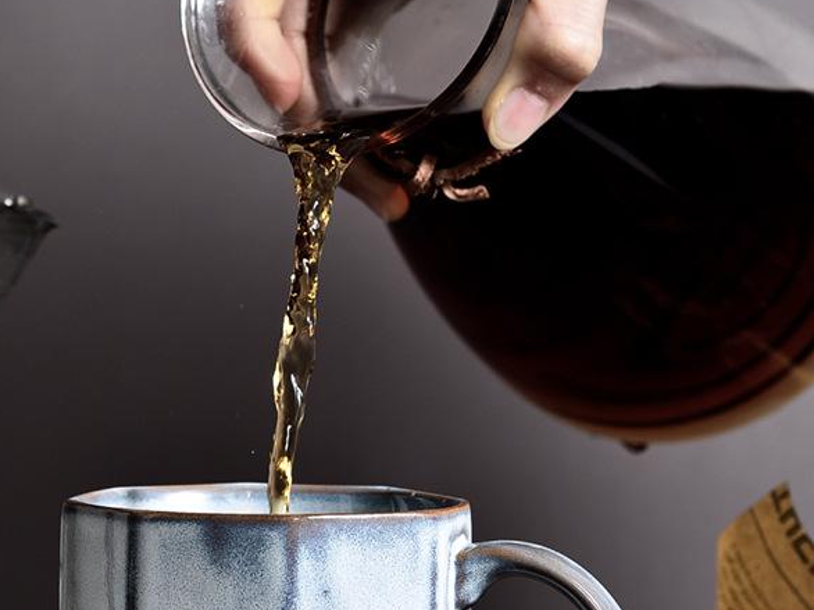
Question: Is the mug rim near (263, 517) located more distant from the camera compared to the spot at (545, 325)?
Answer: nope

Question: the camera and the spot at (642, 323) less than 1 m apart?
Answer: yep

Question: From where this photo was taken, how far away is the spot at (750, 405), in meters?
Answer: 0.674

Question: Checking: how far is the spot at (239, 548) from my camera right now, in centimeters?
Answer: 52.7

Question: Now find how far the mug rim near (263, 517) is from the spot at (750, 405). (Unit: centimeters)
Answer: 19.6

